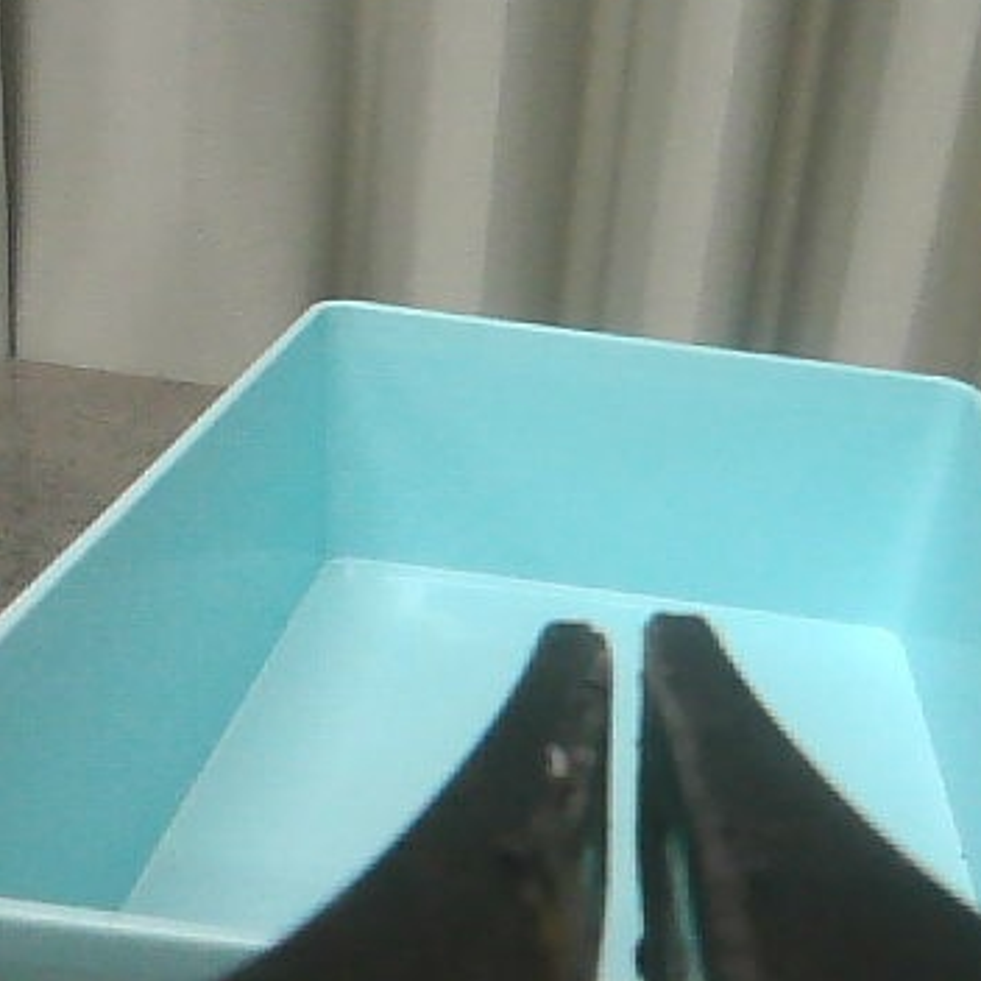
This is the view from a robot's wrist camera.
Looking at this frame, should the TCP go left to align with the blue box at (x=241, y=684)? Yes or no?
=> yes
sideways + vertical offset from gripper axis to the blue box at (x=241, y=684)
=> 11.5 centimeters to the left and 16.4 centimeters down
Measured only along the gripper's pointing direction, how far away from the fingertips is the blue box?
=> 27.5 centimeters
